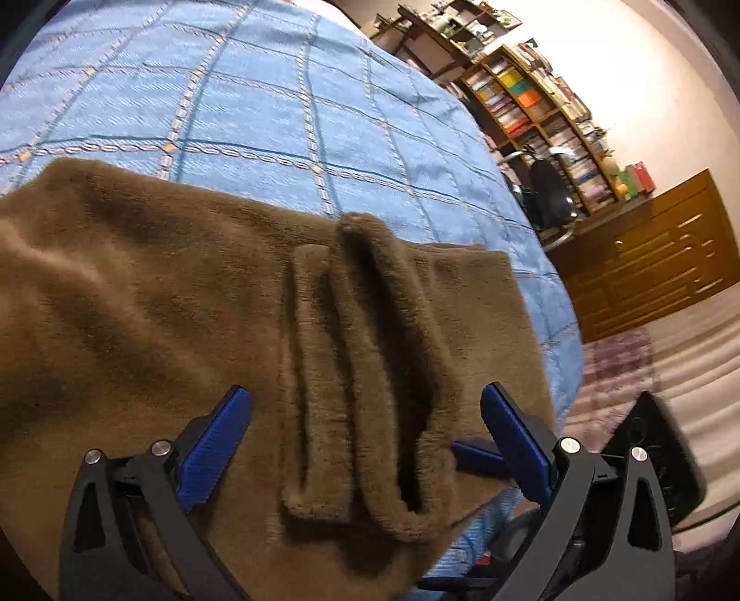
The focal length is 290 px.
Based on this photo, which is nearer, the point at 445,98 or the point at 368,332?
the point at 368,332

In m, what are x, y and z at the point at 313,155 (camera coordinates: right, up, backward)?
(-0.050, 0.143, -0.242)

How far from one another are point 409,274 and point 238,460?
0.101 m

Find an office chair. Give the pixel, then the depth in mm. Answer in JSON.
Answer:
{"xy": [551, 194], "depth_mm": 1377}

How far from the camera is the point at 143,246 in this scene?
9.1 centimetres

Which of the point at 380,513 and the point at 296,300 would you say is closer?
the point at 380,513

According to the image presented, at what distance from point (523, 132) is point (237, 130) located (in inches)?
91.29

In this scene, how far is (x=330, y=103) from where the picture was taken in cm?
29.7

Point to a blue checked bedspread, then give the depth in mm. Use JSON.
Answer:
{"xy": [278, 107], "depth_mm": 236}

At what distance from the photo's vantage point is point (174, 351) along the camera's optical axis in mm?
91

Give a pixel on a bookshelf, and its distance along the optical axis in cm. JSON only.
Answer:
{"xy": [541, 107], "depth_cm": 150.8}

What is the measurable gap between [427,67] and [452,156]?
2.772 m

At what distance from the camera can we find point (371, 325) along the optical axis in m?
0.114

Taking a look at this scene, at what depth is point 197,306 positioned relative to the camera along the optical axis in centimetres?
10.2

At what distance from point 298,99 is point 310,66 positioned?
0.416 feet

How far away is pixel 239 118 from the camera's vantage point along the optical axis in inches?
7.81

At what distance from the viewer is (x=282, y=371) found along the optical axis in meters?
0.118

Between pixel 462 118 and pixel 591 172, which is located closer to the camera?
pixel 462 118

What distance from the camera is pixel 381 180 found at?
11.62 inches

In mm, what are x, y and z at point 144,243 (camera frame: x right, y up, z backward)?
(-94, 26, -92)

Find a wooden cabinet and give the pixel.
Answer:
[648,259]
